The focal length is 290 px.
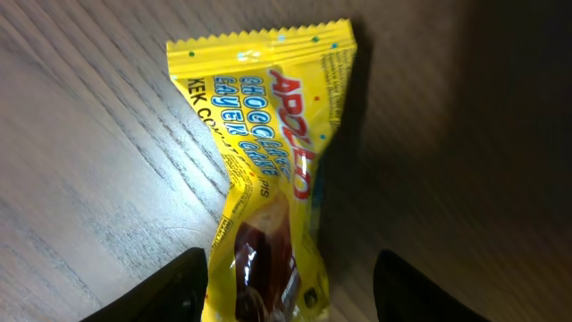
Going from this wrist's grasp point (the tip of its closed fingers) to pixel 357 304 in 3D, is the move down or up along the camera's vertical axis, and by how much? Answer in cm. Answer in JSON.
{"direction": "down", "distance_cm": 2.9}

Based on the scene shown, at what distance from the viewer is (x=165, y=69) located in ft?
0.356

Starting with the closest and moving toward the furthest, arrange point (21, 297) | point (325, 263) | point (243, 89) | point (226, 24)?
point (243, 89) → point (226, 24) → point (325, 263) → point (21, 297)

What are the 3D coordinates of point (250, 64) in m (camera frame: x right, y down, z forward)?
(-0.011, -0.027, 0.081)

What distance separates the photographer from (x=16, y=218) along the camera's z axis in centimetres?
13.4

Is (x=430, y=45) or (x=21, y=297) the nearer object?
(x=430, y=45)

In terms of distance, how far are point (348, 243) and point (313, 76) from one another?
0.072 m

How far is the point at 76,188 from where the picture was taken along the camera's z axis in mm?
126

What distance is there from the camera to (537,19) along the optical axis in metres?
0.092

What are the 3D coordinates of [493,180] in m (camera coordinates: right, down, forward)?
(0.077, 0.007, 0.107)

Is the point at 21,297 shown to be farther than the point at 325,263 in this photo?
Yes

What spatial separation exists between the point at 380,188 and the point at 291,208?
0.046m

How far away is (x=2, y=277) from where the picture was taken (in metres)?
0.144

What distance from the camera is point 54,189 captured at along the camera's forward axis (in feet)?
0.418

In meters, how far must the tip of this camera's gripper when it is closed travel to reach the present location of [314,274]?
0.010

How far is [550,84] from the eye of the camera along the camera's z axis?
0.097 meters

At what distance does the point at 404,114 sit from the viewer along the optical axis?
104 mm

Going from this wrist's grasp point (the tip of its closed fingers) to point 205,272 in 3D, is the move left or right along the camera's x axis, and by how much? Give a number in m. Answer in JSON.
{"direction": "left", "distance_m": 0.027}

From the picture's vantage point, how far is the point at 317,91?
8.1 cm

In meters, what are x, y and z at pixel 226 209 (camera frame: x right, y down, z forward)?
(-0.023, 0.018, 0.109)

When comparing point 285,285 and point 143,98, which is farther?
point 143,98

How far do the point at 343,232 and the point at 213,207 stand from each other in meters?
0.055

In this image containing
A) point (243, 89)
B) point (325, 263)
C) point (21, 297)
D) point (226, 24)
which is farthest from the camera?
point (21, 297)

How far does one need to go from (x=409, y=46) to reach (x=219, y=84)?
6.6 centimetres

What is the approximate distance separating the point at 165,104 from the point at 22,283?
0.404 ft

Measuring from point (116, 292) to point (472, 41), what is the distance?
0.600 feet

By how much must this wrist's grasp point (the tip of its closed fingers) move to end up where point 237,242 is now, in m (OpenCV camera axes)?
(-0.016, -0.006, 0.002)
